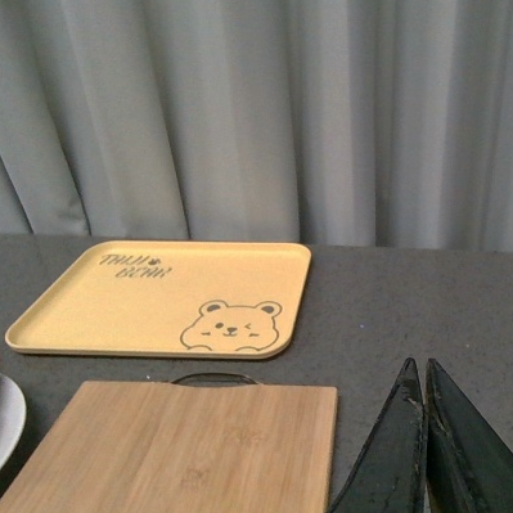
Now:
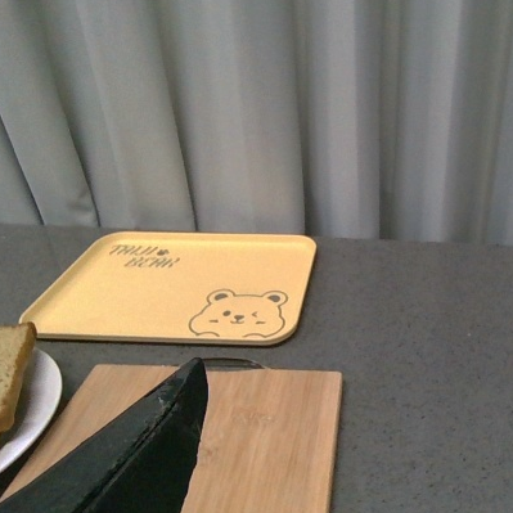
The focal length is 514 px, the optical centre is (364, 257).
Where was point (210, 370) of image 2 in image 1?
[201, 387]
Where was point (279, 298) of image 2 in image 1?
[273, 309]
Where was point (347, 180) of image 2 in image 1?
[342, 187]
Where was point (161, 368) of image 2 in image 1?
[151, 384]
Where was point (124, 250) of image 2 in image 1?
[114, 259]
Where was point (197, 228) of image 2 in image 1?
[190, 236]
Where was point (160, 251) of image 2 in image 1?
[151, 260]
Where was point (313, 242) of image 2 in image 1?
[307, 250]
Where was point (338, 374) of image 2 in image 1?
[333, 389]
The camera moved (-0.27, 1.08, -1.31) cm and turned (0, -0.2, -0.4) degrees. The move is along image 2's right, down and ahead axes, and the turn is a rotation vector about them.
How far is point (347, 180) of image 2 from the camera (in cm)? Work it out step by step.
Match in image 1: (342, 187)
Lens distortion: small
With the camera's turn undone = (342, 187) rotated by (0, 0.2, 0.4) degrees = (344, 187)
Shift in y = 187 - 180 = 7 px, too small to triangulate
Depth by eye ≈ 70.2 cm
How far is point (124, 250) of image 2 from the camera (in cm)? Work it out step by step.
Match in image 1: (114, 259)
Lens distortion: small
With the camera's turn undone = (114, 259) rotated by (0, 0.2, 0.4) degrees = (116, 257)
Shift in x = 116 - 124 = -8 px, too small to triangulate
Depth by eye ≈ 71.1 cm
